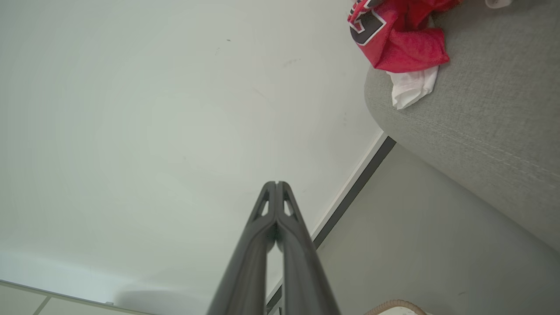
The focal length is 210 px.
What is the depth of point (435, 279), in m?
0.46
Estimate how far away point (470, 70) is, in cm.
18.5
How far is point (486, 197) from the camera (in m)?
0.21
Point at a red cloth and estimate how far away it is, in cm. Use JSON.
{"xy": [401, 46], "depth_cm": 22.0}
